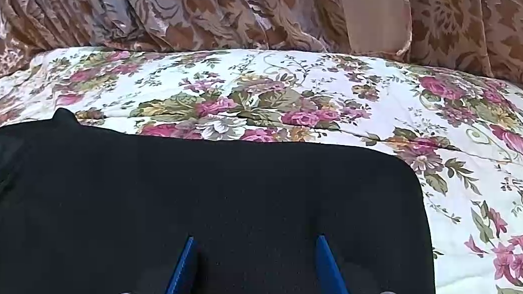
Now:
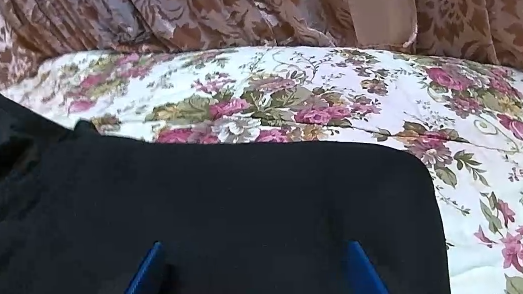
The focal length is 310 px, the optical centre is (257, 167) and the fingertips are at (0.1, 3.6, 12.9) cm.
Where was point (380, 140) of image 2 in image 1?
[369, 144]
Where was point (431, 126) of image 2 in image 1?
[422, 133]
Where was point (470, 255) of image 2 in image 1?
[460, 264]
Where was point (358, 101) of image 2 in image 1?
[348, 105]
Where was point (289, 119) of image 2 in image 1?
[276, 120]
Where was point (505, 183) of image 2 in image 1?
[497, 192]
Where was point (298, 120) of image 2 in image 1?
[285, 121]
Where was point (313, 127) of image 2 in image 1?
[300, 128]
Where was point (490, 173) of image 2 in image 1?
[482, 182]
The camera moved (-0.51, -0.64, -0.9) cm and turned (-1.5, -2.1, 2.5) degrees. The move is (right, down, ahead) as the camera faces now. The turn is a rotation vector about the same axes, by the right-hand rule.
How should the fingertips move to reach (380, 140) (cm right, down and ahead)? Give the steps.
Match in image 1: (369, 144)
Lens distortion: too large to triangulate
Depth ≈ 25.6 cm
Right of the camera ≈ 10.7 cm
Down from the camera ≈ -2.4 cm
Offset = (right, down, depth) − fingertips = (10.7, -2.4, 25.6) − (0.1, 3.6, 12.9) = (10.6, -6.0, 12.7) cm
Between the fingers? no
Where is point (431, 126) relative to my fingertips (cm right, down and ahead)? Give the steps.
Match in image 1: (422, 133)
Lens distortion: too large to triangulate
Depth ≈ 27.0 cm
Right of the camera ≈ 17.1 cm
Down from the camera ≈ -4.0 cm
Offset = (right, down, depth) − fingertips = (17.1, -4.0, 27.0) − (0.1, 3.6, 12.9) = (17.0, -7.6, 14.1) cm
Between the fingers? no
